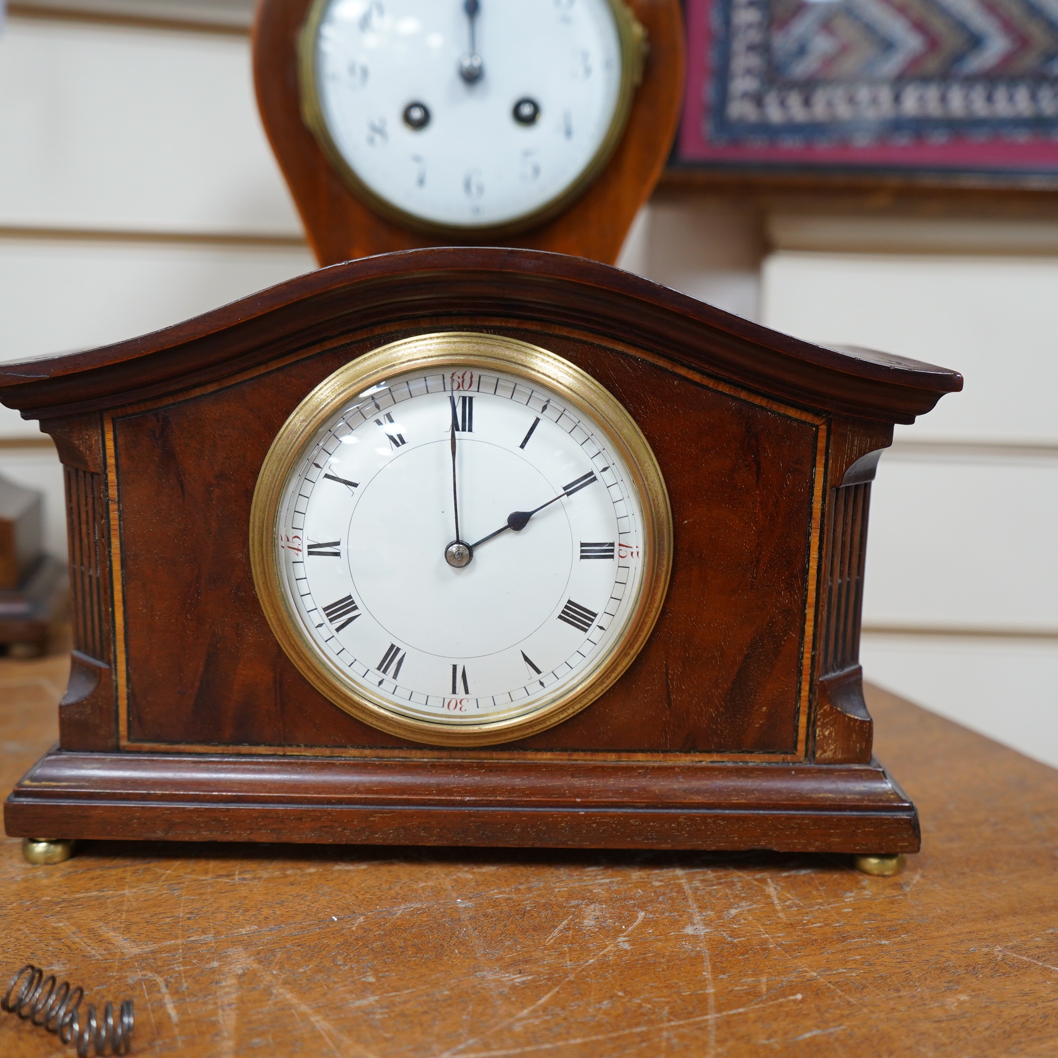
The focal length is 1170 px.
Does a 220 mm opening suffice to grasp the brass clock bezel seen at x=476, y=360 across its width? Yep.
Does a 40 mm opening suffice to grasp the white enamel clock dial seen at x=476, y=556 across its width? Nope.
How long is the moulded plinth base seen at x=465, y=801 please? It's about 213 mm long.
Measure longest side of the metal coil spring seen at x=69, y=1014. Roughly 25 mm at its longest.
